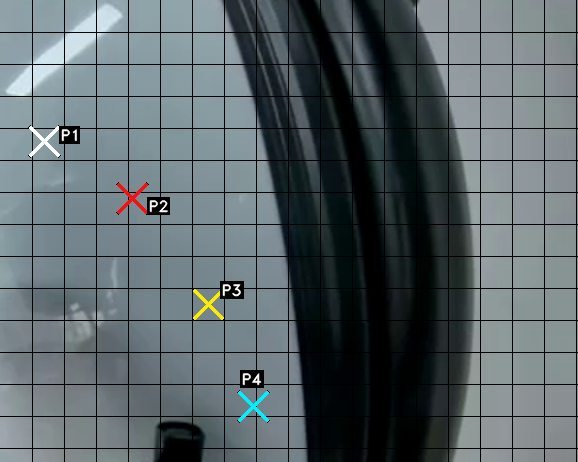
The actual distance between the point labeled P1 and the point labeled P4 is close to 5.6 inches.
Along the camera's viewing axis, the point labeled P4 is 3.6 inches out.
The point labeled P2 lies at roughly 3.8 inches from the camera.
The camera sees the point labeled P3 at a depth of 3.7 inches.
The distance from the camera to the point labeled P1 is 4.1 inches.
